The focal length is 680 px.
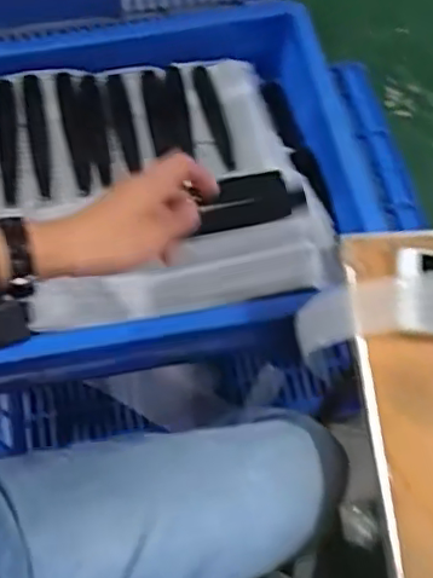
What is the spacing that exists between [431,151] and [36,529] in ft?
4.099

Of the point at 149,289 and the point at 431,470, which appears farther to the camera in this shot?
the point at 149,289

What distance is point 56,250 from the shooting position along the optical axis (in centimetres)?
50.7

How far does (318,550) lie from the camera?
1154 millimetres

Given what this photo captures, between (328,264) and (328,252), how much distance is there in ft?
0.054

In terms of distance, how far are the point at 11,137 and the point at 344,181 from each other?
448mm

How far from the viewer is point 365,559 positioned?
1.122 metres

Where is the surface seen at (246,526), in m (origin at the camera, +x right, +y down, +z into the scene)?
(0.022, 0.187, 0.552)

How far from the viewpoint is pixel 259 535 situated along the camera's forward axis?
0.555m

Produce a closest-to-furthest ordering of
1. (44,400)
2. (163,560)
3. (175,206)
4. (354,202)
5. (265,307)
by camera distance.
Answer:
(163,560), (175,206), (265,307), (354,202), (44,400)

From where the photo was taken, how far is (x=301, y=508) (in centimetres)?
56.9

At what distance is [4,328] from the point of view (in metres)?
0.499

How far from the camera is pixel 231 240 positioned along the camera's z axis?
2.454 ft

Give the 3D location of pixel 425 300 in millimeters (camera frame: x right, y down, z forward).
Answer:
(170, 9, 570)

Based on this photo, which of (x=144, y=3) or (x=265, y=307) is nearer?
(x=265, y=307)

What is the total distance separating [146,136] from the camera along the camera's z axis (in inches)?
35.52

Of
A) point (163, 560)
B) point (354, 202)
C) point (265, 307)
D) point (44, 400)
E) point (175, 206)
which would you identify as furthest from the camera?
point (44, 400)

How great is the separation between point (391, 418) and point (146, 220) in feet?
0.839

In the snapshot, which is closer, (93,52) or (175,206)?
(175,206)

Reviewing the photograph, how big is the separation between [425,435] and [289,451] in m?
0.109

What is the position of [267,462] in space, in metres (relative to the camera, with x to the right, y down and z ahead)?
(0.041, 0.141, 0.568)

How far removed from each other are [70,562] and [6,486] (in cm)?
7.7

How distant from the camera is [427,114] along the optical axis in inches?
59.70
